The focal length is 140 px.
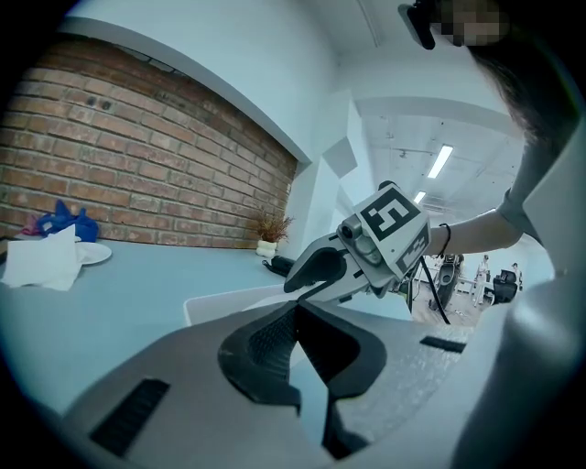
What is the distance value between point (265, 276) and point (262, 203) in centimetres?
48.3

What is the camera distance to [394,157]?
2.509m

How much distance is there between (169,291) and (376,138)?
133.97 inches

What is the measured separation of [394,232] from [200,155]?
686mm

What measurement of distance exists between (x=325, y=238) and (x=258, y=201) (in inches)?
25.70

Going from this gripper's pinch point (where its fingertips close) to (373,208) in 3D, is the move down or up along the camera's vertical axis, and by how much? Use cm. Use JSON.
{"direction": "up", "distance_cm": 8.4}

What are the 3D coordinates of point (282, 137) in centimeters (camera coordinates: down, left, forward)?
(-54.3, 6.7, 68.9)

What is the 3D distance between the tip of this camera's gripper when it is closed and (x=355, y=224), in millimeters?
104

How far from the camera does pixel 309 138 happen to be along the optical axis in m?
0.821

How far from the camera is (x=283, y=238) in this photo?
3.146 ft

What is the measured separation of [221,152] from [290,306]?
696mm

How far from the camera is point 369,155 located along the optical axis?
2.560m

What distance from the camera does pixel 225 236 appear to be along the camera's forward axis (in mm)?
654

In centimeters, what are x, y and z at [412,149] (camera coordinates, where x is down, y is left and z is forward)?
(-172.4, -241.7, 205.4)

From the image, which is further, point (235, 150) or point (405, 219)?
point (235, 150)

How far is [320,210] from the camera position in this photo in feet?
3.293

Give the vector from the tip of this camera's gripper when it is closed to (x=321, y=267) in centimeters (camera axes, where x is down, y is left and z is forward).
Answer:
(-0.2, -3.5, 10.0)

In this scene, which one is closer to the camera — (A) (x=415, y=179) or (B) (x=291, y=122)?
(B) (x=291, y=122)

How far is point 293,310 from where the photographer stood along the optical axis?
0.318 ft

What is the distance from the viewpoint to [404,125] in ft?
5.408

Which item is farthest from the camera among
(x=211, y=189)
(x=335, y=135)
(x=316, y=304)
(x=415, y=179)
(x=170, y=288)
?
(x=415, y=179)

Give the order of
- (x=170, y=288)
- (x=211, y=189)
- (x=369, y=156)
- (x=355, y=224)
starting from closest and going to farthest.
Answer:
(x=355, y=224) < (x=170, y=288) < (x=211, y=189) < (x=369, y=156)

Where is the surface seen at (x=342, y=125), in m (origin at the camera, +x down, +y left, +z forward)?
(-0.762, -0.339, 0.792)

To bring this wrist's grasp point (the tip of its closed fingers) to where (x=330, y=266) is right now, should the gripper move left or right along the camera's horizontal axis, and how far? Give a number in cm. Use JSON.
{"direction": "right", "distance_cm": 5.0}

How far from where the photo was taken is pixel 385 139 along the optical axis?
6.968 ft

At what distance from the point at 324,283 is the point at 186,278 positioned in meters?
0.328

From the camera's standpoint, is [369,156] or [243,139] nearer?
[243,139]
